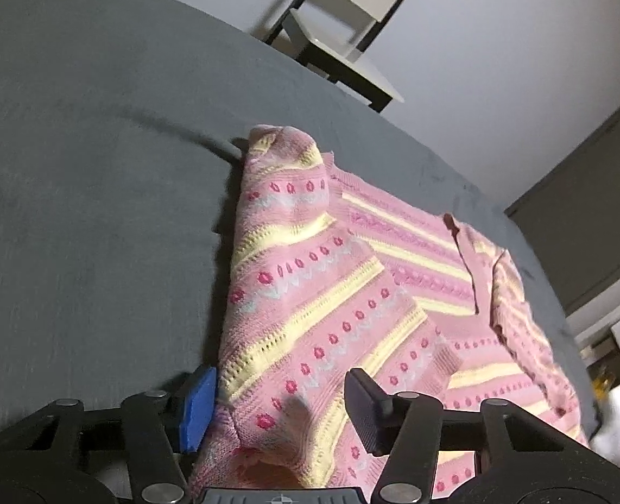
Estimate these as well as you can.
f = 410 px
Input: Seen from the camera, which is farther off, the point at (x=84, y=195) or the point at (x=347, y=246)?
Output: the point at (x=347, y=246)
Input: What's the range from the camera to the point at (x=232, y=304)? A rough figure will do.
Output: 17 cm
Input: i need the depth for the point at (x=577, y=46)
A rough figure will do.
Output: 168 cm
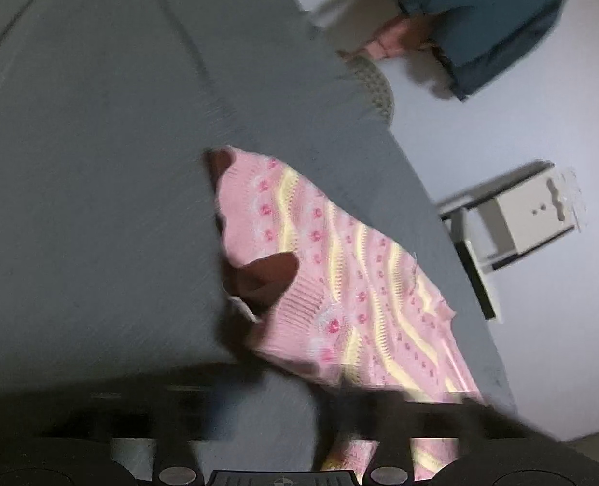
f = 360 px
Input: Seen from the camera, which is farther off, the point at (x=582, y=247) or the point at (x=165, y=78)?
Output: the point at (x=582, y=247)
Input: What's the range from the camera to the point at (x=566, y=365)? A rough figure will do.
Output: 170 cm
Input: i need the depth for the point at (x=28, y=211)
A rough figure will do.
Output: 11 cm
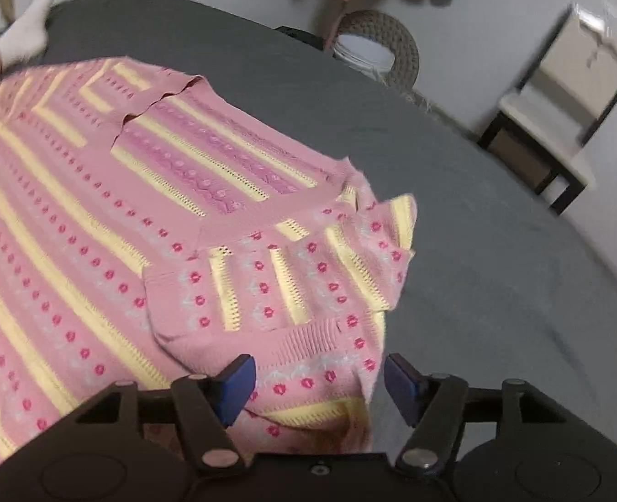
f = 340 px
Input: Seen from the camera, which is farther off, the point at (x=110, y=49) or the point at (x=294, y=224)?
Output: the point at (x=110, y=49)
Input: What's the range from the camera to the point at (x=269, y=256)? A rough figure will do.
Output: 25 cm
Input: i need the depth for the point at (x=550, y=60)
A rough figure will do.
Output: 94 cm
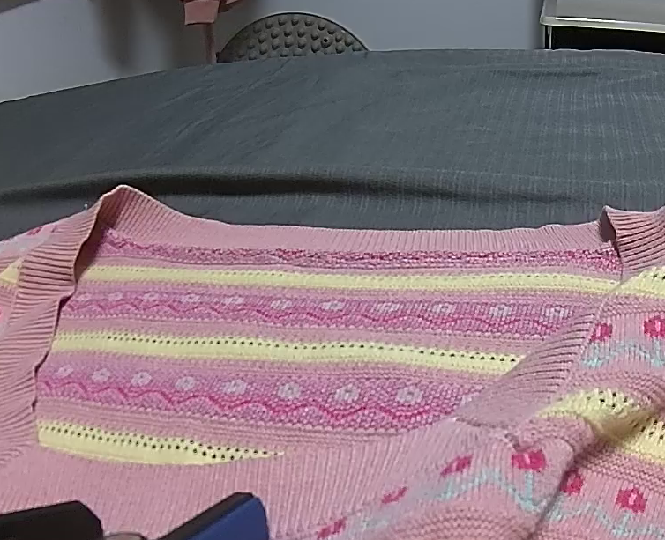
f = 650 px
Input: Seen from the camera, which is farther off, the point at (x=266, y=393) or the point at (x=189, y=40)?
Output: the point at (x=189, y=40)
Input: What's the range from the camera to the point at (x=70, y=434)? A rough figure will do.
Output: 17 cm
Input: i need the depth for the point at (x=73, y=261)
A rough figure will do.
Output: 25 cm
